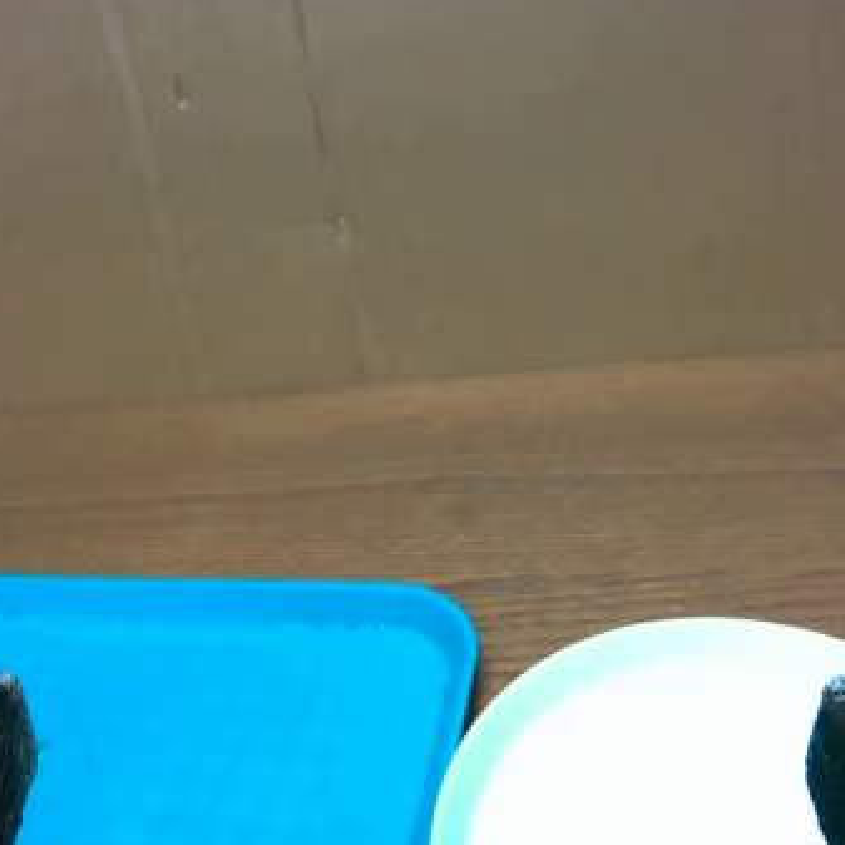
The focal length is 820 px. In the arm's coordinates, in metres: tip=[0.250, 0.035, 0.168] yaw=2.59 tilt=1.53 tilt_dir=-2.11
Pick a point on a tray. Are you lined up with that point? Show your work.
Tray: at (124, 595)
Where the gripper would land if it went straight down: below the image
Offset right in the image ≈ -0.179 m
Offset up in the image ≈ 0.259 m
Image right, in the arm's axes = (cos(yaw), sin(yaw)) = (cos(2.59), sin(2.59)) = (-0.852, 0.524)
Image up, in the arm's axes = (-sin(yaw), cos(yaw)) = (-0.524, -0.852)
Move = offset right · image right + offset up · image up = -0.179 · (-0.852, 0.524) + 0.259 · (-0.524, -0.852) = (0.017, -0.314) m
Goal = tip + move = (0.250, 0.035) + (0.017, -0.314) = (0.267, -0.279) m
Length of the move = √(0.017² + (-0.314)²) = 0.314 m
Lined up (within 0.02 m)? 0.314 ≥ 0.02, so no
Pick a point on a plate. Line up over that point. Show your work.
Plate: at (675, 750)
Where the gripper would land if it went straight down: below the image
Offset right in the image ≈ 0.065 m
Offset up in the image ≈ 0.133 m
Image right, in the arm's axes = (cos(yaw), sin(yaw)) = (cos(2.59), sin(2.59)) = (-0.852, 0.524)
Image up, in the arm's axes = (-sin(yaw), cos(yaw)) = (-0.524, -0.852)
Move = offset right · image right + offset up · image up = 0.065 · (-0.852, 0.524) + 0.133 · (-0.524, -0.852) = (-0.125, -0.079) m
Goal = tip + move = (0.250, 0.035) + (-0.125, -0.079) = (0.125, -0.044) m
Length of the move = √((-0.125)² + (-0.079)²) = 0.148 m
Lined up before moving (within 0.02 m)? 0.148 ≥ 0.02, so no
